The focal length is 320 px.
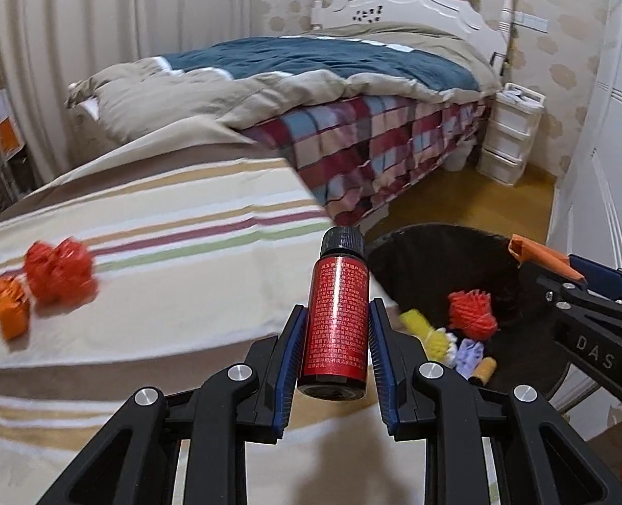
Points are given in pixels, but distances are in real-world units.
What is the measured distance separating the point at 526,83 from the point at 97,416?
2273mm

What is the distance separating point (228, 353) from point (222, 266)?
0.078m

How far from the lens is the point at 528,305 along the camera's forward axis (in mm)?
338

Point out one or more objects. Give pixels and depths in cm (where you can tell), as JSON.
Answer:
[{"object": "striped bench", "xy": [128, 219], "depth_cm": 28.6}, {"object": "pale purple scrap", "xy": [468, 352], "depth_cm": 35.4}, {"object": "red crumpled wad", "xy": [60, 273]}, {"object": "bin", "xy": [527, 367], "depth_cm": 28.9}, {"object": "red crumpled ball", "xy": [471, 309], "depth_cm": 37.1}]

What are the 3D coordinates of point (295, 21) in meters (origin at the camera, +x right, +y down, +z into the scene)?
(-0.174, -1.975, 2.166)

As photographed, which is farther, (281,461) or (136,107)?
(136,107)

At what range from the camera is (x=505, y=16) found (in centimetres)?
121.8

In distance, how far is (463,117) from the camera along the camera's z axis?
4.092ft

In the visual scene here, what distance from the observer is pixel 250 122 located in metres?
0.490

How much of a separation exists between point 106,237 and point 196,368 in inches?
7.12

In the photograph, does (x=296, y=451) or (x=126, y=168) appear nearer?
(x=296, y=451)

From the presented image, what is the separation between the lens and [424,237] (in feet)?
1.277

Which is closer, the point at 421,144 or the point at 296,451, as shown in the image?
the point at 296,451

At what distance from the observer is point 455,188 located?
1.539 metres

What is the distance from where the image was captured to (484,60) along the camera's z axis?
1.345 metres

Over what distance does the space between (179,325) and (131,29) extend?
201.1 centimetres

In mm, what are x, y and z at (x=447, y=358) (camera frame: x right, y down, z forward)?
(165, 133, 345)

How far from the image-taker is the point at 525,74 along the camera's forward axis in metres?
1.390
